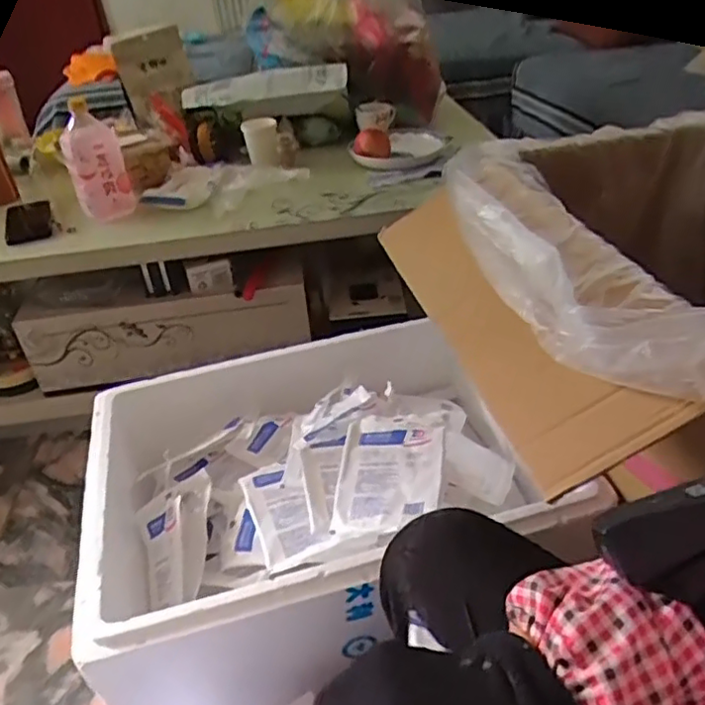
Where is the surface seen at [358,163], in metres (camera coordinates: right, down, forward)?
(0.012, -0.362, 1.216)

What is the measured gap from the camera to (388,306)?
3.999 ft

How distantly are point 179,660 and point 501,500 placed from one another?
415 millimetres

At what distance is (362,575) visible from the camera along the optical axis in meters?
0.64

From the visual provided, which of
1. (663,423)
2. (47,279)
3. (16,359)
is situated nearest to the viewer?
(663,423)

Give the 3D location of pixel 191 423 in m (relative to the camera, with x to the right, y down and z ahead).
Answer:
(-0.244, 0.107, 0.962)

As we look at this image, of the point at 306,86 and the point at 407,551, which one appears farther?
the point at 306,86

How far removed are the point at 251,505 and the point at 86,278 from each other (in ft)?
1.91

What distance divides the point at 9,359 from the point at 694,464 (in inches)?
46.09

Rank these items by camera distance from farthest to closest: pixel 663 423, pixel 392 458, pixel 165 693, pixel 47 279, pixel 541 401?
pixel 47 279 > pixel 392 458 > pixel 165 693 > pixel 541 401 > pixel 663 423

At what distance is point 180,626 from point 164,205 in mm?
732

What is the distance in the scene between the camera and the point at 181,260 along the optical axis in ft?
3.66

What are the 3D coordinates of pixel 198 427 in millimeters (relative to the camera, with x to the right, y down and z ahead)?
(-235, 114, 966)

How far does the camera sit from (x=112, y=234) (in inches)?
44.62

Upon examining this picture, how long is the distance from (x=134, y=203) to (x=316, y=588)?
777mm

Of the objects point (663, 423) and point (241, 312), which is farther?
point (241, 312)

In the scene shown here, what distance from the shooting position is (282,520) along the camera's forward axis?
0.76 metres

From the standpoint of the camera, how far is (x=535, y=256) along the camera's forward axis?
64.1cm

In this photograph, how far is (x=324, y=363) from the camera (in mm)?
957

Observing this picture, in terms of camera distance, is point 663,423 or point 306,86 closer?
point 663,423

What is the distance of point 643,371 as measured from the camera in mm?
495

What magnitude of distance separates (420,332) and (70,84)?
1.57 meters

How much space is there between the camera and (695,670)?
0.993 feet
